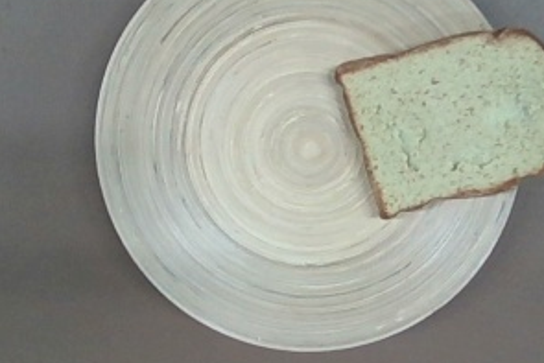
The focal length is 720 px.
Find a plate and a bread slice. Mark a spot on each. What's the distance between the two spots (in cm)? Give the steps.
Plate: at (227, 150), depth: about 53.3 cm
Bread slice: at (458, 117), depth: about 48.5 cm
Difference in the image plane: about 16.2 cm
Depth difference = 53.3 - 48.5 = 4.8 cm
Total distance = sqrt(difference in the image plane^2 + depth difference^2) = sqrt(16.2^2 + 4.8^2) = 16.9 cm
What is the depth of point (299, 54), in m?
0.515
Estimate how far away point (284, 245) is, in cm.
54.5
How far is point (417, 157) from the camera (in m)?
0.502
